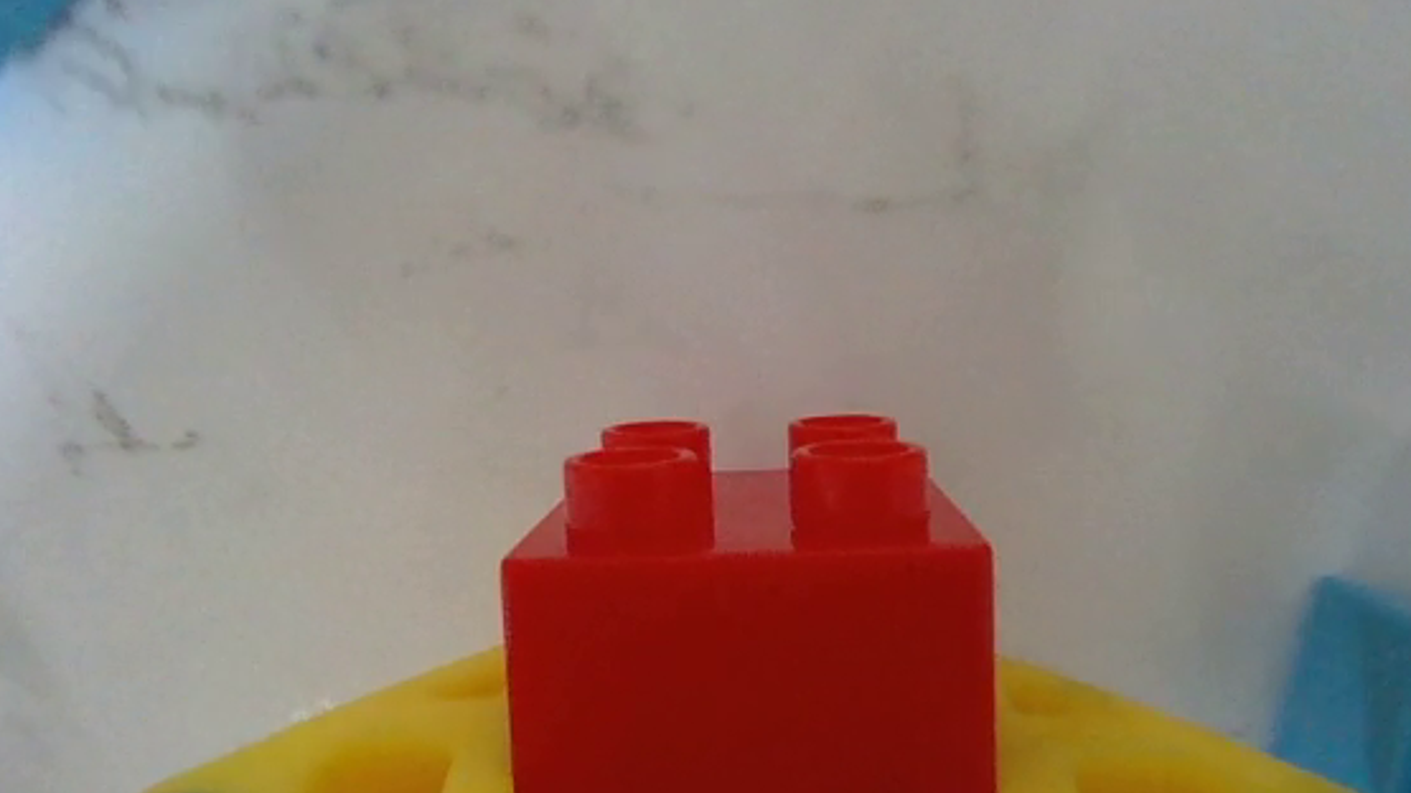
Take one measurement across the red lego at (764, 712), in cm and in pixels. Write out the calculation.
Physical size ≈ 3.1 cm
Endpoints: (511, 718), (991, 708)
Apparent size = √((991 - 511)² + (718 - 708)²) = 480 px
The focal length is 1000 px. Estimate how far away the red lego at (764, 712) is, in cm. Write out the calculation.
Depth = focal length · physical size / apparent size = 1000 · 3.1 / 480 = 6.5 cm
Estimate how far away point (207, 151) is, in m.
0.104
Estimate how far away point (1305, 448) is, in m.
0.107
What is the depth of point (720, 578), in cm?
6.3
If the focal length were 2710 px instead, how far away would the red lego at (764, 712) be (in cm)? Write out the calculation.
Depth = focal length · physical size / apparent size = 2710 · 3.1 / 480 = 17.5 cm
